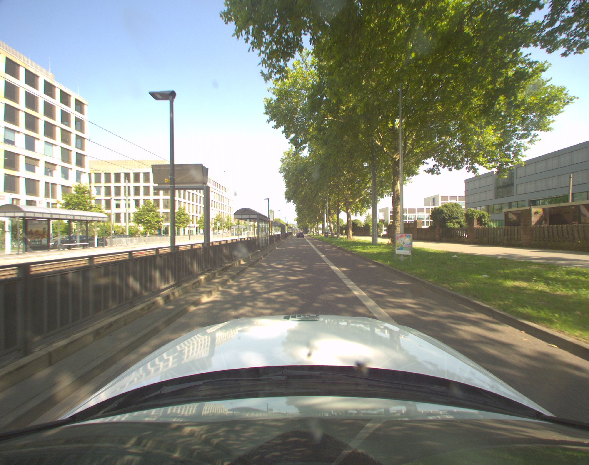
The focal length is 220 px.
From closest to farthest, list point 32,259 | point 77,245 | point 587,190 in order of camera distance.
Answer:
1. point 32,259
2. point 77,245
3. point 587,190

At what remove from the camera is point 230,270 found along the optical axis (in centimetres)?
833

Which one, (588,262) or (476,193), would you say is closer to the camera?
(588,262)

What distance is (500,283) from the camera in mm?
5623

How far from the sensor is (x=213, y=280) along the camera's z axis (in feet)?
22.0

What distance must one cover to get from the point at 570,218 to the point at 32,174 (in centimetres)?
6863

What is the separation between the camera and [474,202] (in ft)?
204

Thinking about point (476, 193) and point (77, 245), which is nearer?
point (77, 245)

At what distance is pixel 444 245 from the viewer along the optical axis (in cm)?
1867

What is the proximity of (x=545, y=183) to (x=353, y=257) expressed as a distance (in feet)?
189

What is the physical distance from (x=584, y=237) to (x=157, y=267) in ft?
64.3

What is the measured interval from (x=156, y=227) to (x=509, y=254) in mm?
49328

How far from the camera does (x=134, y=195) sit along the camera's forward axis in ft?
203

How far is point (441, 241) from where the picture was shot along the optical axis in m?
23.5

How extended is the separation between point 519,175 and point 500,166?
5074 centimetres

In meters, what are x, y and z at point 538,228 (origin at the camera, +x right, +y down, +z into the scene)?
(15.28, -0.14, 14.04)

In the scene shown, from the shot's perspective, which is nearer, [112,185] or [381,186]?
[381,186]

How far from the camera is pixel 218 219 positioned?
79.7 m

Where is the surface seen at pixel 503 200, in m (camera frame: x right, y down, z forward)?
(49.69, -7.33, 53.40)

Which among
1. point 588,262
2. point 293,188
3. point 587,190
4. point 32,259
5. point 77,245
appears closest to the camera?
point 588,262

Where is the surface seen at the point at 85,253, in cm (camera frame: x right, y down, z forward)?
(-1350, 140, 1393)

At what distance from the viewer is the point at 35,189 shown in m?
39.3

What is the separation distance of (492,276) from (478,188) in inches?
2800
